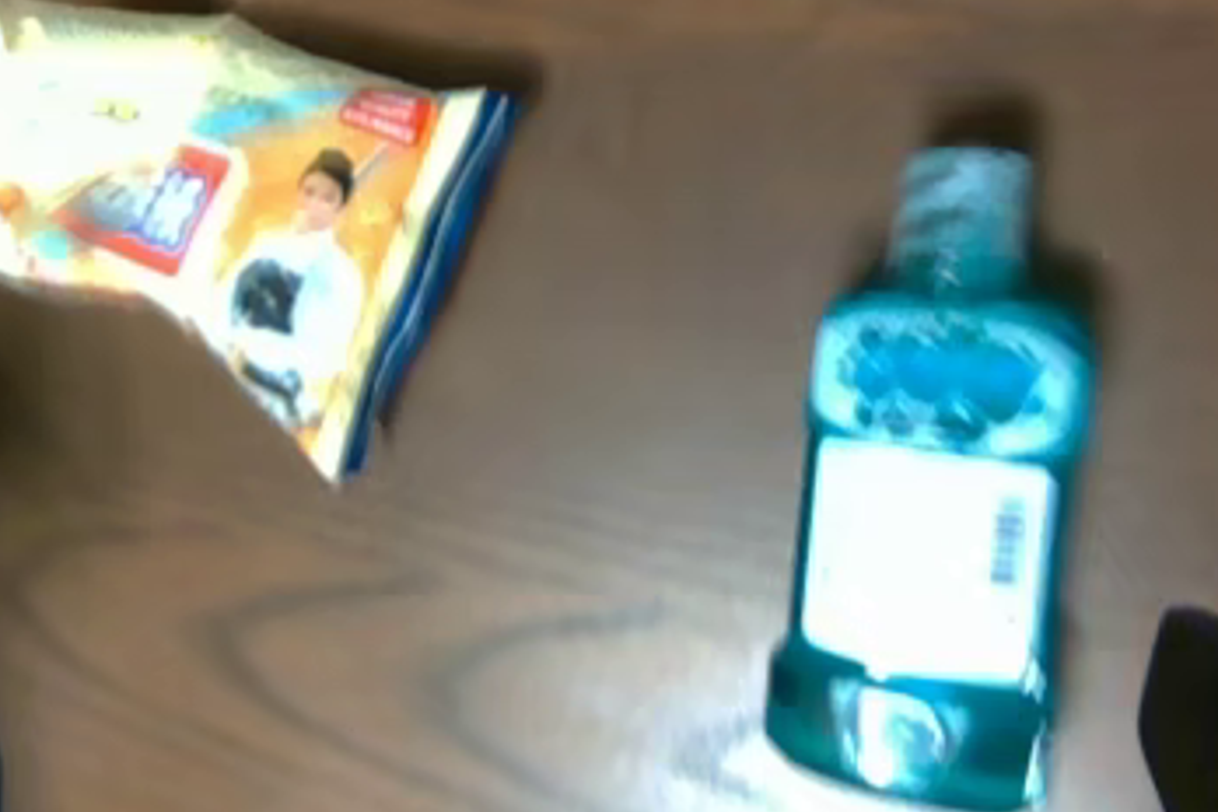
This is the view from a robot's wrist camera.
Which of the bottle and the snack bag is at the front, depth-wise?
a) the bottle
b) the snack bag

a) the bottle

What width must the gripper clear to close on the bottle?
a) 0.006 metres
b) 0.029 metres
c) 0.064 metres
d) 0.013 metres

c) 0.064 metres

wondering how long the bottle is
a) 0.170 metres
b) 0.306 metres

a) 0.170 metres

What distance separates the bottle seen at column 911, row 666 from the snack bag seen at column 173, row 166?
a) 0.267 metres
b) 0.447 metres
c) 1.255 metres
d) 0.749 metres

a) 0.267 metres

